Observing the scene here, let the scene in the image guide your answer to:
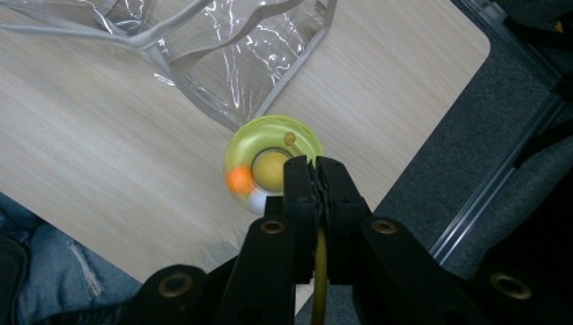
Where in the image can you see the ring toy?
(270,165)

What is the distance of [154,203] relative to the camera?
1.315ft

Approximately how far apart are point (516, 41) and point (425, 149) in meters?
0.57

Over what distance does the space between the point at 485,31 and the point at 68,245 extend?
1459 millimetres

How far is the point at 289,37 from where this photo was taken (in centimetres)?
41.2

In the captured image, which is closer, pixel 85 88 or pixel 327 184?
pixel 327 184

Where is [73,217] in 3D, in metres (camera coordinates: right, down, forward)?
(-0.283, 0.074, 0.389)

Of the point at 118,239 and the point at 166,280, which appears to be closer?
the point at 166,280

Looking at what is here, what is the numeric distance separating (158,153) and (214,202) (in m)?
0.10

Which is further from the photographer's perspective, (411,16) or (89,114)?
(411,16)

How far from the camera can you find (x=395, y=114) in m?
0.44

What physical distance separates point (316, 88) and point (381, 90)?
9.9 cm

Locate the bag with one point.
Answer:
(223, 46)

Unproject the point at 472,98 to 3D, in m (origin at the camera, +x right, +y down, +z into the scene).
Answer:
(0.739, -0.253, 1.157)

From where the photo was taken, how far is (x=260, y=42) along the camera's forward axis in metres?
0.41

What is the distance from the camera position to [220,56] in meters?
0.40

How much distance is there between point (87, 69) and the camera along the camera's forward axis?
38.2 centimetres

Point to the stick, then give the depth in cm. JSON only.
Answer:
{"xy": [320, 260], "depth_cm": 8.1}

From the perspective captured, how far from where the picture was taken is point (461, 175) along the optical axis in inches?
46.16

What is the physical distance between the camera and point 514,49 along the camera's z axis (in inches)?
45.74
